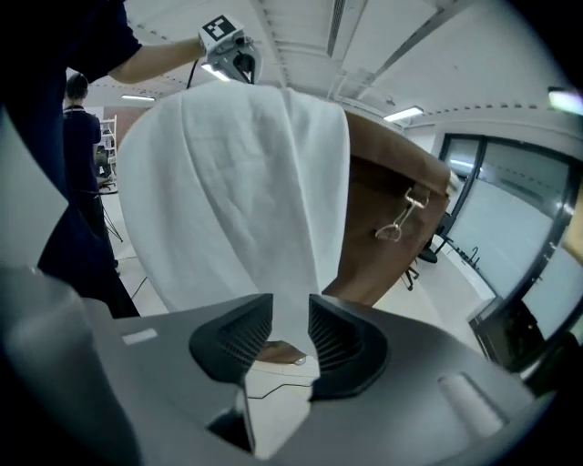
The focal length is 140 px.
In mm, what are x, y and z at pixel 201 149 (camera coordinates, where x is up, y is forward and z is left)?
(72, 103, 83)

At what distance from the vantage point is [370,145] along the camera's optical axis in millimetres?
86

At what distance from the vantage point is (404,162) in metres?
0.09

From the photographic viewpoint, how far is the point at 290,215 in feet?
0.44

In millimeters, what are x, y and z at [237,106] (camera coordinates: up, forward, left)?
(91, 78, 41)

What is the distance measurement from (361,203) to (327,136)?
0.07 meters

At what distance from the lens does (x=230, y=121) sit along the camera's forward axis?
101 mm

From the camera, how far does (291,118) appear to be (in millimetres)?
90

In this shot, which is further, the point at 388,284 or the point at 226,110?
the point at 388,284

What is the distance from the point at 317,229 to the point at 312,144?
80 mm

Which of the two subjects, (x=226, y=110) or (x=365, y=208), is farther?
(x=365, y=208)

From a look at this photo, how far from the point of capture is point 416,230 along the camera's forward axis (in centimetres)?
13.3

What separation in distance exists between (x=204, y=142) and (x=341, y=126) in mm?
118

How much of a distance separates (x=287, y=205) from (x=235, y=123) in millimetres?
91

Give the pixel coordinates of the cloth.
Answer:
(238,191)

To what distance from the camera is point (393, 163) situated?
0.09 metres

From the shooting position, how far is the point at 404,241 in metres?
0.14

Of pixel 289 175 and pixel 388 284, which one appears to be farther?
pixel 388 284
